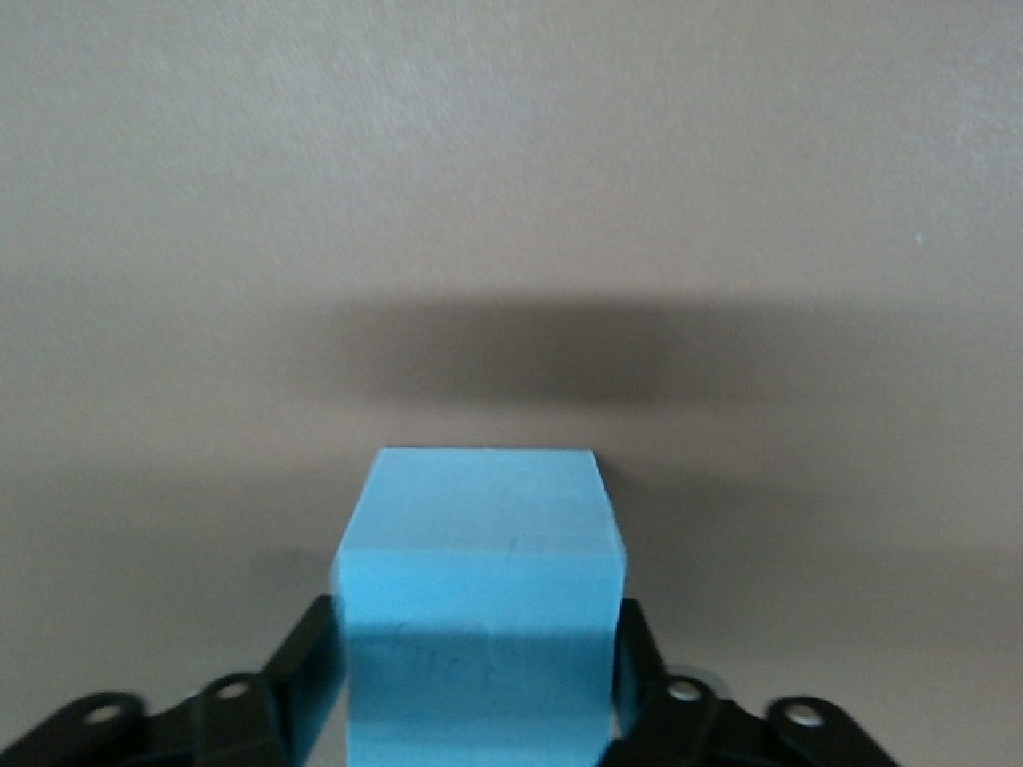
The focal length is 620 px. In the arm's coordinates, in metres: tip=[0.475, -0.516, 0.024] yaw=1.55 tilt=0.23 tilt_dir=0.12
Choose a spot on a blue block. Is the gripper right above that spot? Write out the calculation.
Blue block: at (477, 601)
Spot straight below the gripper: (477, 624)
Gap right in the image ≈ 0.001 m
Gap up in the image ≈ 0.027 m
Image right, in the arm's axes = (cos(yaw), sin(yaw)) = (cos(1.55), sin(1.55)) = (0.021, 1.000)
Image up, in the arm's axes = (-sin(yaw), cos(yaw)) = (-1.000, 0.021)
Move = gap right × image right + gap up × image up = 0.001 × (0.021, 1.000) + 0.027 × (-1.000, 0.021) = (-0.027, 0.002) m
New position = tip + move = (0.475, -0.516) + (-0.027, 0.002) = (0.448, -0.514) m
Distance to move = √((-0.027)² + 0.002²) = 0.027 m
Lined up (within 0.02 m)? 0.027 ≥ 0.02, so no
